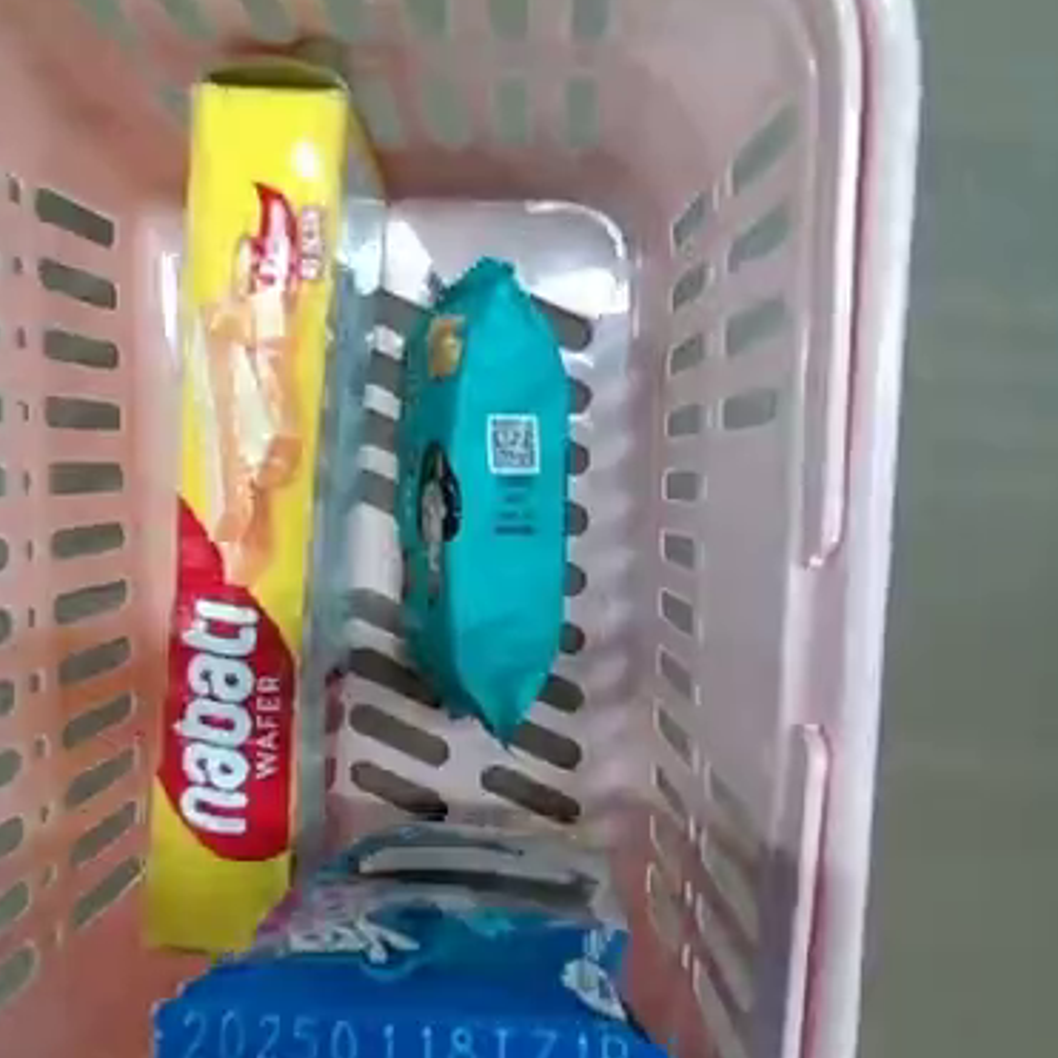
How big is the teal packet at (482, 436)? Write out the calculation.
Actual size ≈ 11.7 cm
Opposite edges: (477, 716), (486, 260)
Size in pixels = √((486 − 477)² + (716 − 260)²) = 456 px
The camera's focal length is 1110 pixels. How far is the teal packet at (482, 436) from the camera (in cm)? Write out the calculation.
Distance from the camera = focal length × actual size / size in pixels = 1110 × 11.7 / 456 = 28.5 cm
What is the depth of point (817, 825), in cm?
19.4
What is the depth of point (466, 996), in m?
0.120
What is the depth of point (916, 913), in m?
0.351
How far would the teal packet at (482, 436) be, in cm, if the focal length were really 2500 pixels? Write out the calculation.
Distance from the camera = focal length × actual size / size in pixels = 2500 × 11.7 / 456 = 64.1 cm
